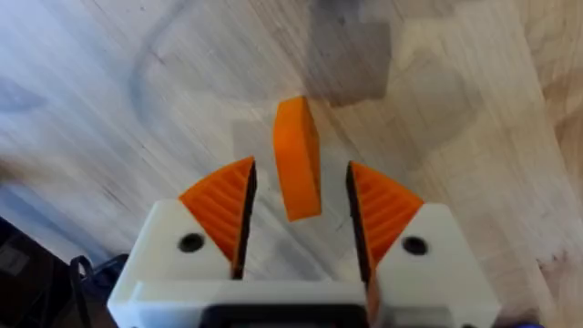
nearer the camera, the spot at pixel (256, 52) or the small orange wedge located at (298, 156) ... the small orange wedge located at (298, 156)
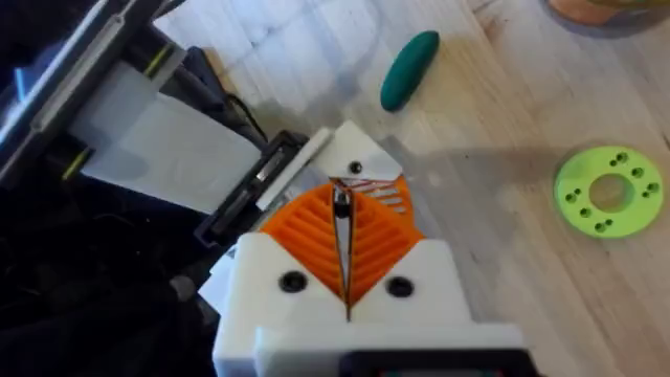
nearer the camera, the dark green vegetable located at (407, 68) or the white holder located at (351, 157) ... the white holder
